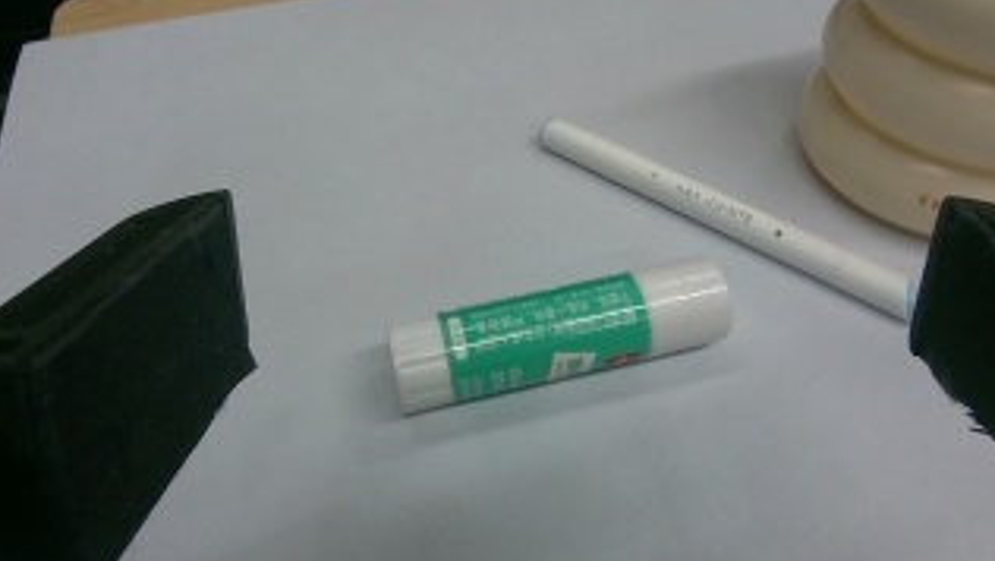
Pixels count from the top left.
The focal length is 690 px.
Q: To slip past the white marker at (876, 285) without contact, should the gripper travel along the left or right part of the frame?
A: left
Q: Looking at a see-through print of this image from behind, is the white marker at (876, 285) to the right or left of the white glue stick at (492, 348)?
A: left
